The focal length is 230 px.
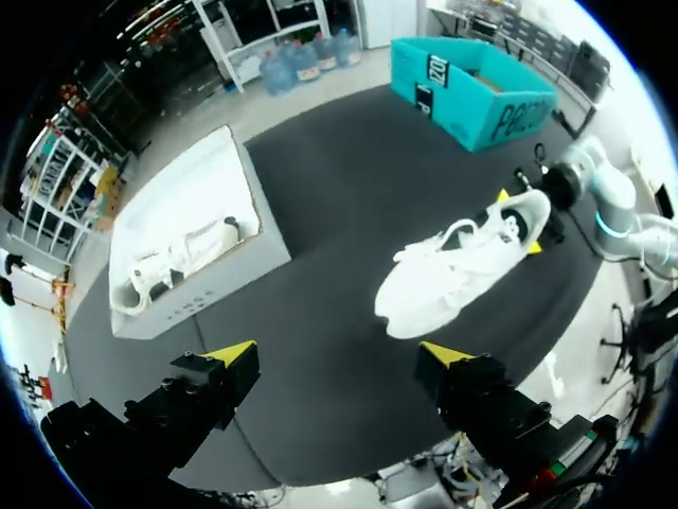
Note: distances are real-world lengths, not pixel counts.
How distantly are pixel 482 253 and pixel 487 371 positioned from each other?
0.661 feet

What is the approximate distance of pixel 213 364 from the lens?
7.0 centimetres

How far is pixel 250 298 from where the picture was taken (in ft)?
1.076

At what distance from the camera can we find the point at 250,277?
1.048ft

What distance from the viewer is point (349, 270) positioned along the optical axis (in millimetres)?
323

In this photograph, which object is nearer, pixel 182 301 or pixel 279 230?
pixel 182 301

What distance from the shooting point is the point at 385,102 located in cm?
43.5

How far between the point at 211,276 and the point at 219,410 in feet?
0.793

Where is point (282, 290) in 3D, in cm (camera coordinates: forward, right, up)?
(32.6, -8.6, -4.4)

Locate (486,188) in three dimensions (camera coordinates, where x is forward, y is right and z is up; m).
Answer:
(0.338, 0.275, 0.135)

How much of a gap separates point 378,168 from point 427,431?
0.439 meters

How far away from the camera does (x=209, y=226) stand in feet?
0.985

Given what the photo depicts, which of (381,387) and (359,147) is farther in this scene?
(359,147)

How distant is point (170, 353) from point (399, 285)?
430 millimetres

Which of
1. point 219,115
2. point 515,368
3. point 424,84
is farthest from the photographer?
point 219,115

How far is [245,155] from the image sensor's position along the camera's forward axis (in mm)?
368

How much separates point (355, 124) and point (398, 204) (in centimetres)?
22.0

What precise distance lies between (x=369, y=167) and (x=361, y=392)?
366mm

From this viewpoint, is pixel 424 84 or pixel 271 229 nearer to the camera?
pixel 271 229

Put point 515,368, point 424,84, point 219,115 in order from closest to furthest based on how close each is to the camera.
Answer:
1. point 515,368
2. point 424,84
3. point 219,115

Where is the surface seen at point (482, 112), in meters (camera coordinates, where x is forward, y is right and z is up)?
(0.267, 0.249, 0.257)

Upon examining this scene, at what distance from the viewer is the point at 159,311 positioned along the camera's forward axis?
0.846ft

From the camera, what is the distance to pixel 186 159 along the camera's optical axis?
343 millimetres
